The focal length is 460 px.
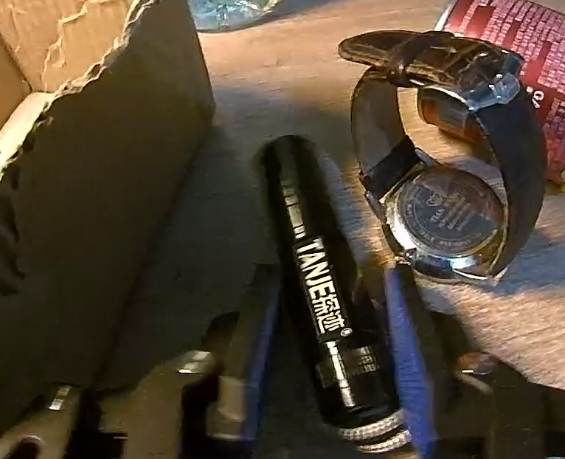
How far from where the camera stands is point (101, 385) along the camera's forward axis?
12.4cm

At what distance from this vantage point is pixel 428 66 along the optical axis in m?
0.089

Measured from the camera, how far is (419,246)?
0.128 meters

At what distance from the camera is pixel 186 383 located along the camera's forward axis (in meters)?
0.078

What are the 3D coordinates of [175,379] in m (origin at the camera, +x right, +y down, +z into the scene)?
(-0.020, 0.028, 0.079)

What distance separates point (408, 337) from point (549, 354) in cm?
5.5

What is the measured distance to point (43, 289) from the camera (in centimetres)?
9.2

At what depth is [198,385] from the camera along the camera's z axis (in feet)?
0.260

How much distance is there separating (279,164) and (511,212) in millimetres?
72

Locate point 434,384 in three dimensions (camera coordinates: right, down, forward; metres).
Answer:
(0.026, 0.029, 0.076)

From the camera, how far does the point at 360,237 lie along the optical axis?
14.2 centimetres

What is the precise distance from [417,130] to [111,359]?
0.132m

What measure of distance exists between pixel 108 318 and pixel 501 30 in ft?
0.464

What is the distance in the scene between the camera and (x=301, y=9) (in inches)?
8.34

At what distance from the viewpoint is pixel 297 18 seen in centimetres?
20.7

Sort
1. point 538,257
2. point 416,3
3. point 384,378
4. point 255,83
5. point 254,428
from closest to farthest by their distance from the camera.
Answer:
point 254,428
point 384,378
point 538,257
point 255,83
point 416,3

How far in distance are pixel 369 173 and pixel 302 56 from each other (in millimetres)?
83

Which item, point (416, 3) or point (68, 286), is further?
point (416, 3)

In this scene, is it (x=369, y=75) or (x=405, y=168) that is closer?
(x=369, y=75)

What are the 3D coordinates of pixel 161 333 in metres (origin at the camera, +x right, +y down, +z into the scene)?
(-0.036, 0.032, 0.132)

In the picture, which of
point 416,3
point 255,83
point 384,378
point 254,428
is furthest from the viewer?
point 416,3

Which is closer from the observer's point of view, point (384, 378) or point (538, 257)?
point (384, 378)

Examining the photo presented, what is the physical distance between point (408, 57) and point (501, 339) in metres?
0.082
